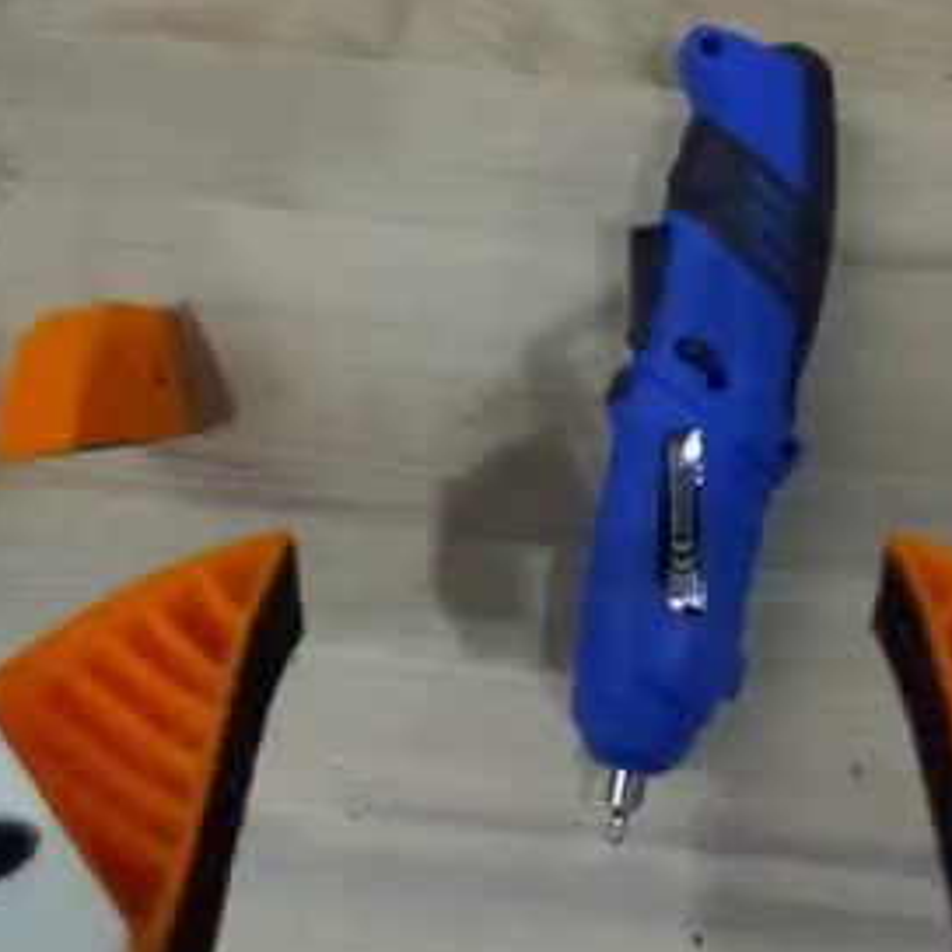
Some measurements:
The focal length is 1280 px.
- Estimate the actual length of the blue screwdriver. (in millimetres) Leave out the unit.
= 221
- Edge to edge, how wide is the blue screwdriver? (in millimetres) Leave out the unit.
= 54
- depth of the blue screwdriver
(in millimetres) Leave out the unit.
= 347
